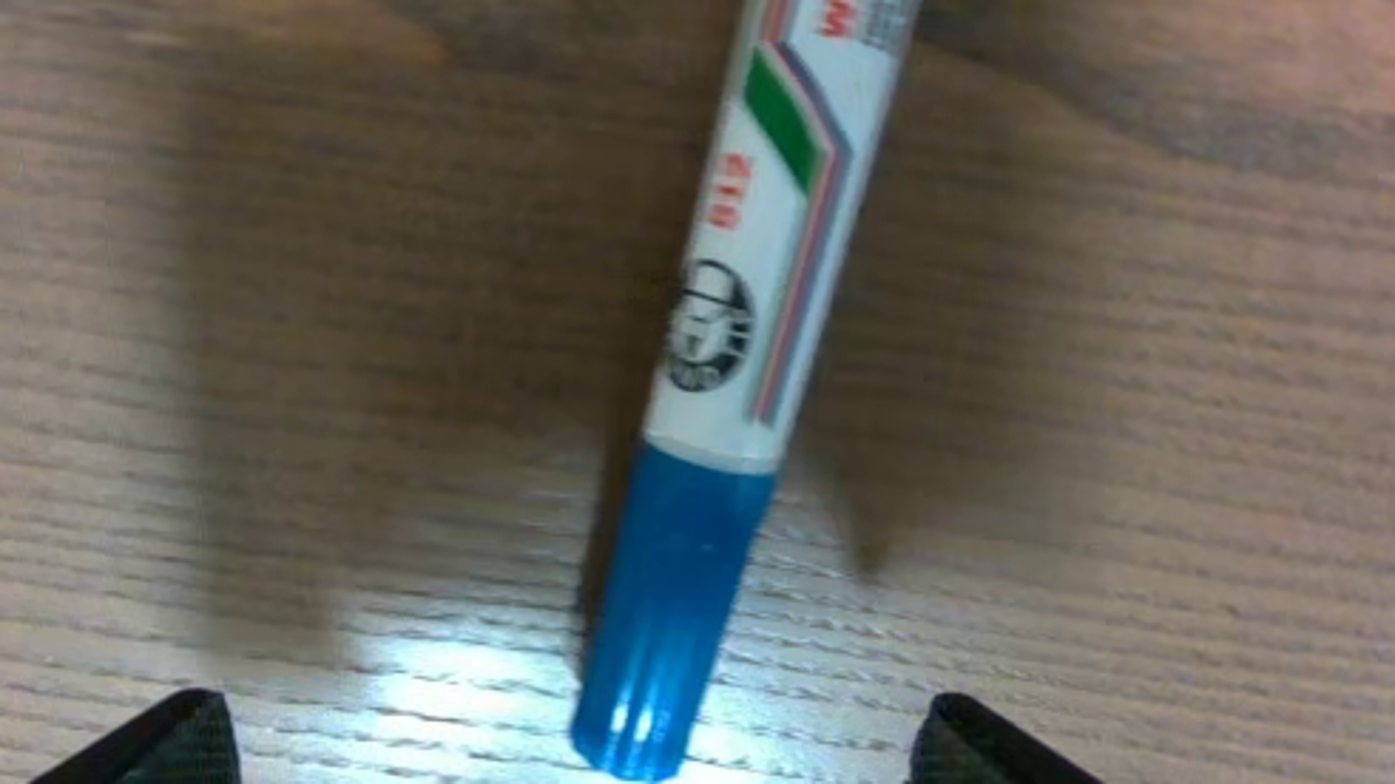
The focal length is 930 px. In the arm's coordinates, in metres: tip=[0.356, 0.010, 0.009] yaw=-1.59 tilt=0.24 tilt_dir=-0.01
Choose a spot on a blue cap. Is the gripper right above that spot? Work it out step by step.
Blue cap: pixel (694, 509)
Where the gripper would land: (558, 687)
Gap right in the image ≈ 0.014 m
Gap up in the image ≈ 0.023 m
Image right, in the arm's axes = (cos(yaw), sin(yaw)) = (cos(-1.59), sin(-1.59)) = (-0.019, -1.000)
Image up, in the arm's axes = (-sin(yaw), cos(yaw)) = (1.000, -0.019)
Move = gap right * image right + gap up * image up = 0.014 * (-0.019, -1.000) + 0.023 * (1.000, -0.019) = (0.023, -0.014) m
Target = tip + move = (0.356, 0.010) + (0.023, -0.014) = (0.379, -0.004) m
Distance to move = sqrt(0.023^2 + (-0.014)^2) = 0.027 m
Lined up (within 0.02 m)? 0.027 >= 0.02, so no
